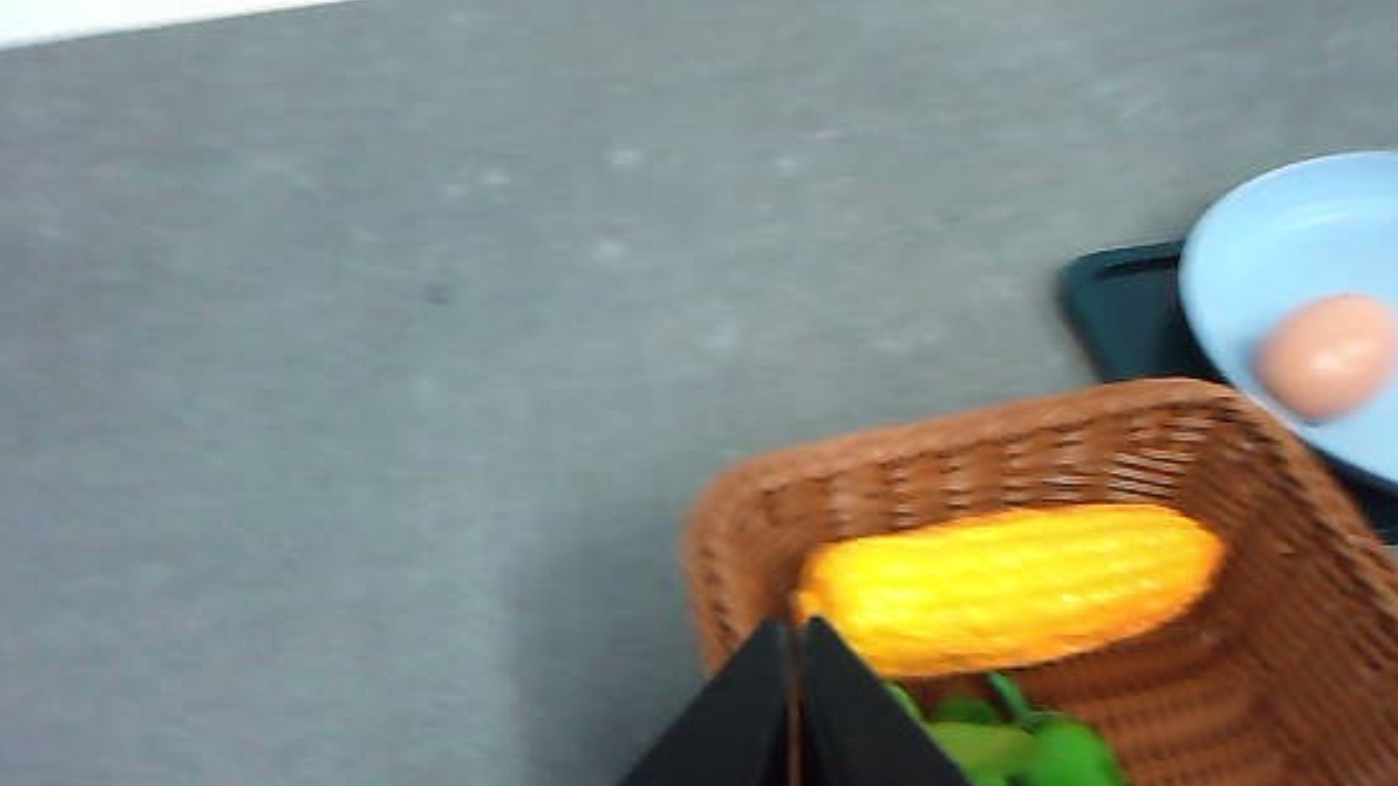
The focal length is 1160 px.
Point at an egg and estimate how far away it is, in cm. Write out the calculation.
Position in the image: (1335, 349)
Edge pixels: (1293, 312), (1373, 392)
Size in pixels = √((1373 - 1293)² + (392 - 312)²) = 113 px
Real size ≈ 4.1 cm
Distance from the camera = focal length · real size / size in pixels = 1160 · 4.1 / 113 = 42.1 cm
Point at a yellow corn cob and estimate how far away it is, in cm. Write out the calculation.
Position in the image: (1012, 587)
Edge pixels: (997, 512), (1024, 663)
Size in pixels = √((1024 - 997)² + (663 - 512)²) = 153 px
Real size ≈ 4.5 cm
Distance from the camera = focal length · real size / size in pixels = 1160 · 4.5 / 153 = 34.1 cm
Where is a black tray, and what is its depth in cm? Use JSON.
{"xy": [1120, 293], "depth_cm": 51.5}
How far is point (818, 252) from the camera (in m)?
0.54
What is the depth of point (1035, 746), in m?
0.31
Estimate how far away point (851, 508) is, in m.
0.38
